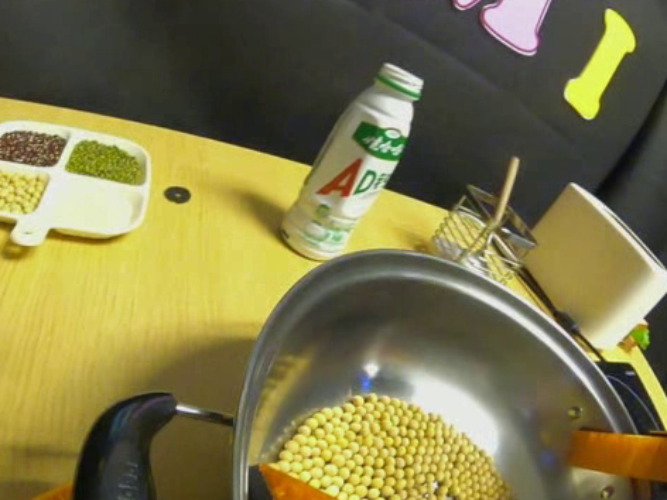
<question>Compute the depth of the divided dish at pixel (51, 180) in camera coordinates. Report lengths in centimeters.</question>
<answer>I'd estimate 30.0 cm.</answer>
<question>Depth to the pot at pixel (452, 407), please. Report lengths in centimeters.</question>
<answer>Maybe 27.7 cm.</answer>
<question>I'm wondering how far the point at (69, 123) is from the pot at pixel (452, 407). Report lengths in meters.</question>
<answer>Approximately 0.494 m.</answer>
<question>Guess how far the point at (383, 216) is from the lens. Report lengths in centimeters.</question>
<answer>The depth is 58.9 cm.</answer>
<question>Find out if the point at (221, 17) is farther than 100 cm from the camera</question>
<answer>No.</answer>
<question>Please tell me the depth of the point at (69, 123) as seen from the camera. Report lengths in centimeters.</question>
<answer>43.2 cm or so.</answer>
